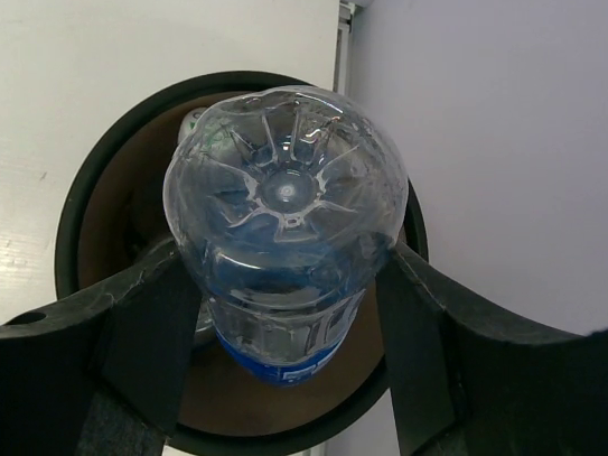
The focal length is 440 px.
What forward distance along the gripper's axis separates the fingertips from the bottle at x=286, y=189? approximately 0.008m
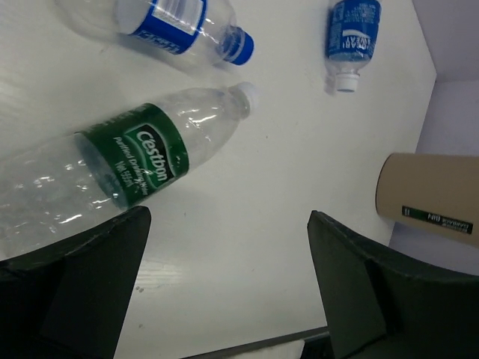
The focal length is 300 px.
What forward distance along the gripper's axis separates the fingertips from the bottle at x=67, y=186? approximately 0.048m
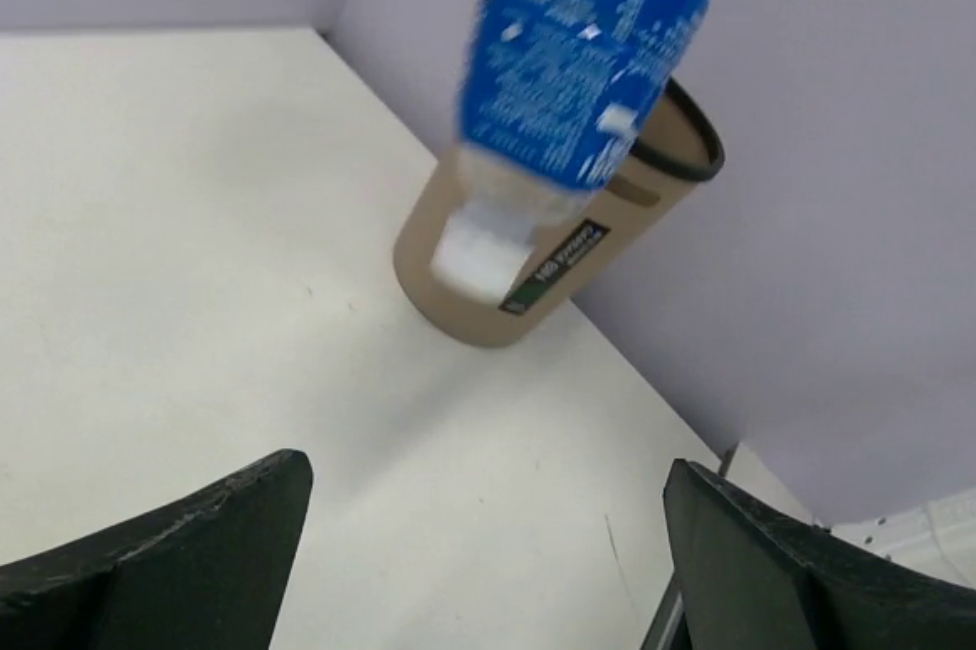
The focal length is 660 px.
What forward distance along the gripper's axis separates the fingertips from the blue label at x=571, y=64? approximately 0.115m
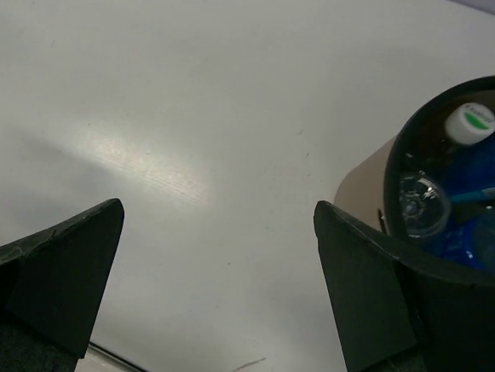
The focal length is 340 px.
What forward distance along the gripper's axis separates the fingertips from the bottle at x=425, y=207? approximately 0.077m
